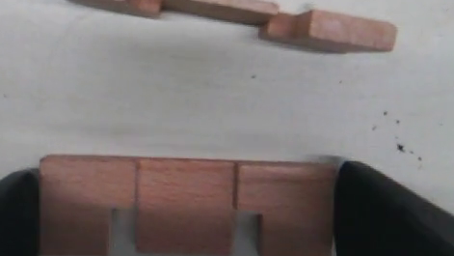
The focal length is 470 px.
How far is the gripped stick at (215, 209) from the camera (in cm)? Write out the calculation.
Real span ≈ 7.2 cm
Opposite edges: (41, 204), (331, 213)
Apparent span = √((331 − 41)² + (213 − 204)²) = 290 px
Depth = focal length × real span / apparent span = 470 × 7.2 / 290 = 11.7 cm
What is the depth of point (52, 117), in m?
0.125
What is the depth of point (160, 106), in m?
0.125
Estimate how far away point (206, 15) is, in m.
0.123
